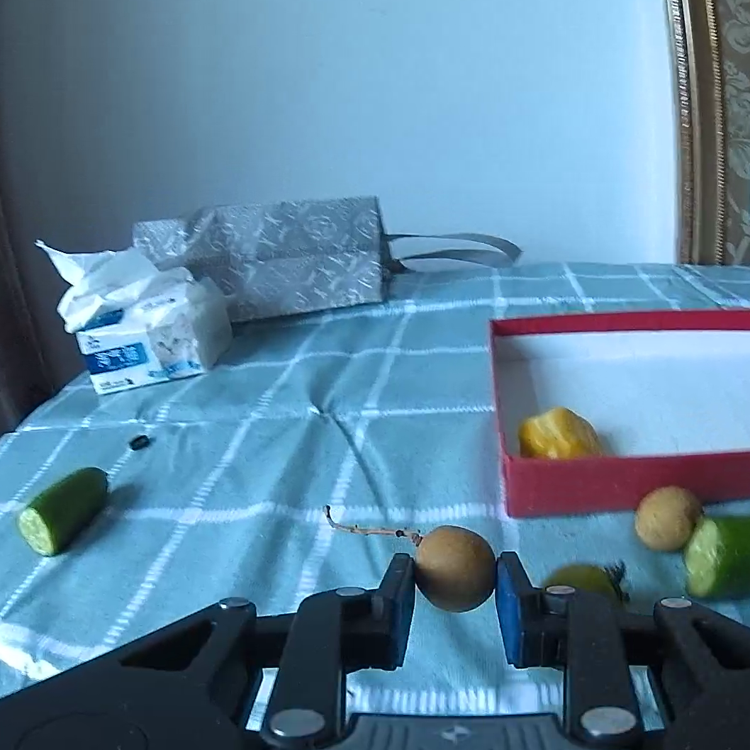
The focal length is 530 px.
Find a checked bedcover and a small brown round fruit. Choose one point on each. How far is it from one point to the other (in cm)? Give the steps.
Checked bedcover: pixel (262, 464), depth ≈ 31.1 cm
Small brown round fruit: pixel (454, 567), depth ≈ 14.2 cm
Difference in the image plane ≈ 11.9 cm
Depth difference = 31.1 - 14.2 = 16.9 cm
Straight-line distance = √(difference in the image plane² + depth difference²) = √(11.9² + 16.9²) = 20.7 cm
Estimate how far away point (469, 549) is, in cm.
14.4
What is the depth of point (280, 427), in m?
0.346
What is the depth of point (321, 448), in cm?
32.1
